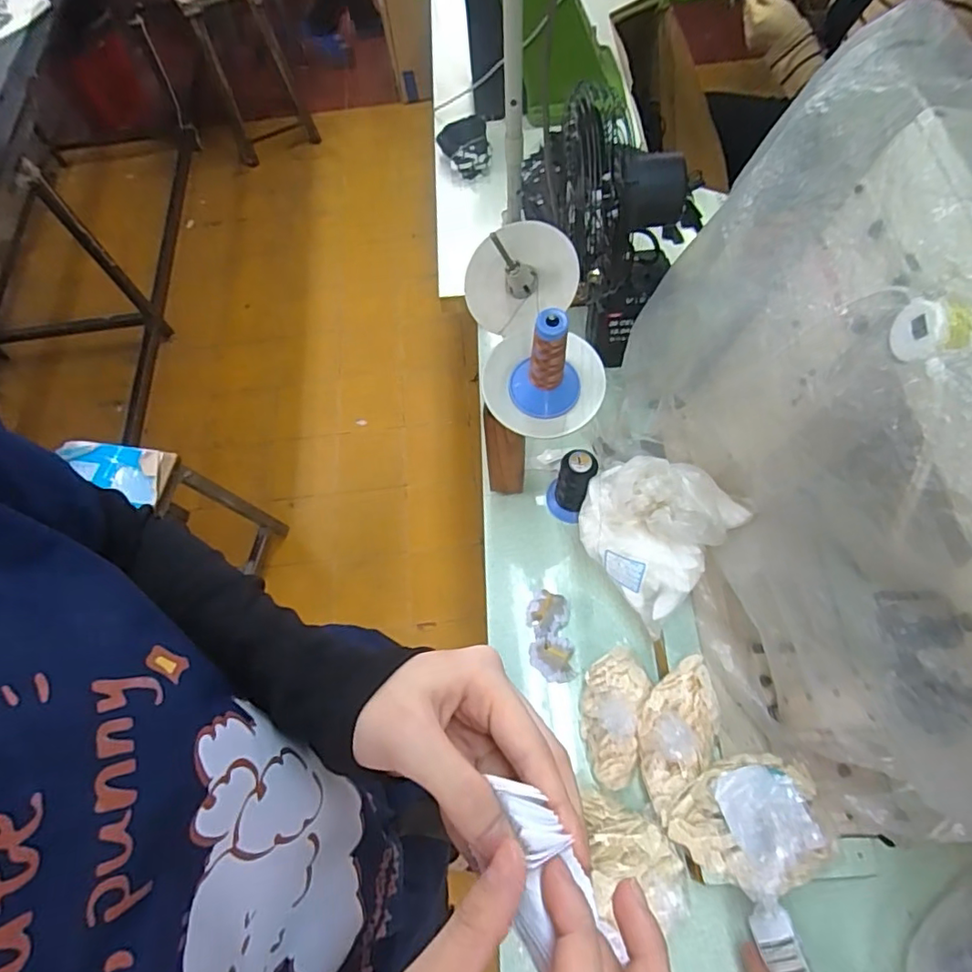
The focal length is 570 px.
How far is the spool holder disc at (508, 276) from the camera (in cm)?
61.5
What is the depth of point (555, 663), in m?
0.67
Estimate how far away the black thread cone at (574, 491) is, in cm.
72.1
